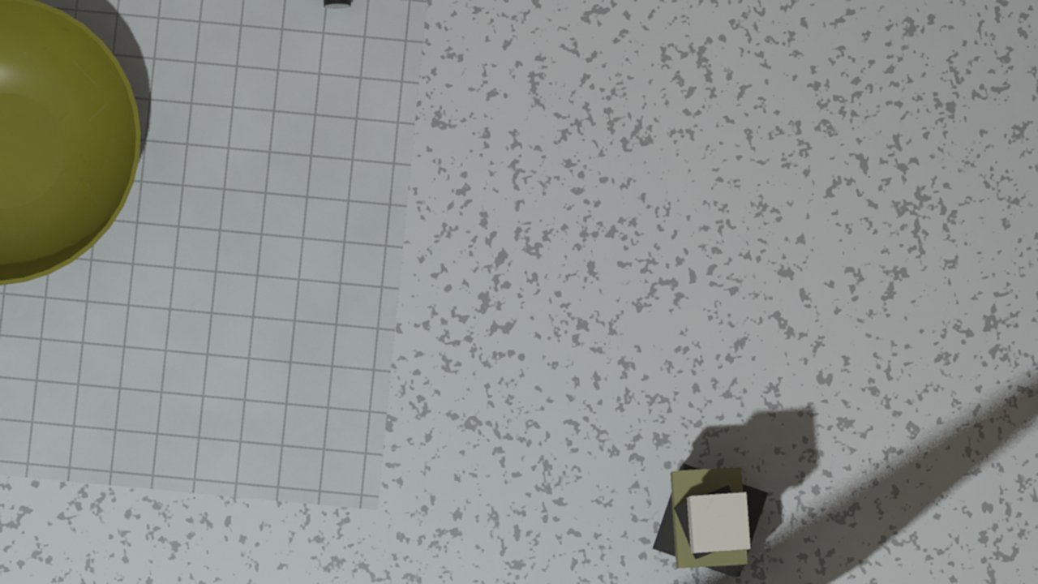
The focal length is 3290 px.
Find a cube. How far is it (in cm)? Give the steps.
Location: (718, 522)
Edges: (689, 524), (747, 520)
Span in the image = sqrt((747 - 689)^2 + (524 - 520)^2) = 58 px
Physical span: about 3.5 cm
Distance from the camera = focal length * physical span / span in the image = 3290 * 3.5 / 58 = 198.5 cm
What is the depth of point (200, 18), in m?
2.170
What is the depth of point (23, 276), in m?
2.102
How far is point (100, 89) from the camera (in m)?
2.142
